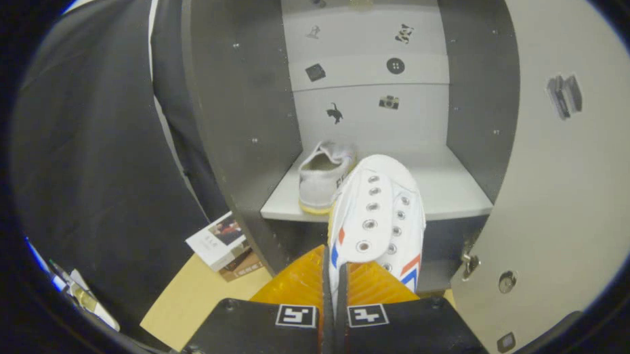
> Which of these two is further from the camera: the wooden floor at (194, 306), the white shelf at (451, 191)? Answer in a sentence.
The wooden floor lies farther out.
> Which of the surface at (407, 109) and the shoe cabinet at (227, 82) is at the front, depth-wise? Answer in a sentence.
The shoe cabinet at (227, 82) is closer.
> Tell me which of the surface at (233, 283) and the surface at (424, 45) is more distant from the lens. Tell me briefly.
the surface at (233, 283)
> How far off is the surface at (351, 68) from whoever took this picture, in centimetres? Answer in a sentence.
It's about 39.3 centimetres away.
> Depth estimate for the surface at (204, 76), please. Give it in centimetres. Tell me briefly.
Close to 20.5 centimetres.
